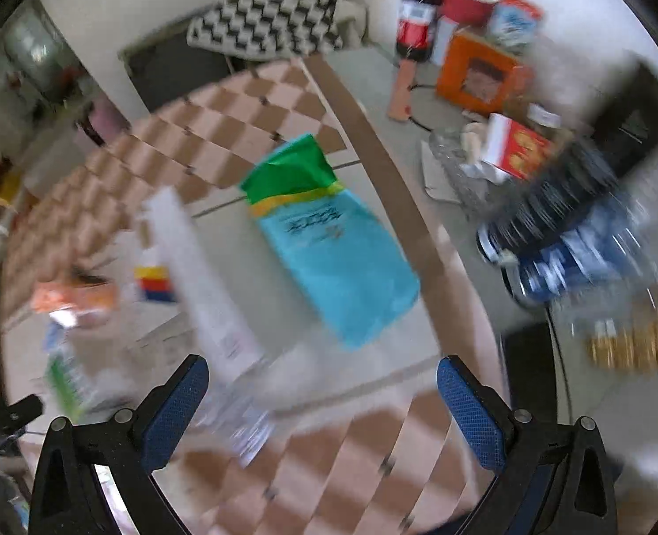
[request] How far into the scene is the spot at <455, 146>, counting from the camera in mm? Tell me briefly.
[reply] 275 millimetres or so.
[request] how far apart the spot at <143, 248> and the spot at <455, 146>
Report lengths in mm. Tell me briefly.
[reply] approx 388 millimetres
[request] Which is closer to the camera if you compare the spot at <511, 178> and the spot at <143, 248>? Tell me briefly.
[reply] Looks like the spot at <511, 178>.
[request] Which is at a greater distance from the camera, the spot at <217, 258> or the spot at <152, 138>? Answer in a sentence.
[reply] The spot at <152, 138> is further.
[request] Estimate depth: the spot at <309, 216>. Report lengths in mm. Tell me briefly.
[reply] About 213 millimetres.
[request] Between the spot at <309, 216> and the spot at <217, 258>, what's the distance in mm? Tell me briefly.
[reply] Somewhere around 110 millimetres.
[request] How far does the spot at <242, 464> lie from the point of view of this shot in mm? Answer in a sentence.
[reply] Its depth is about 200 millimetres.
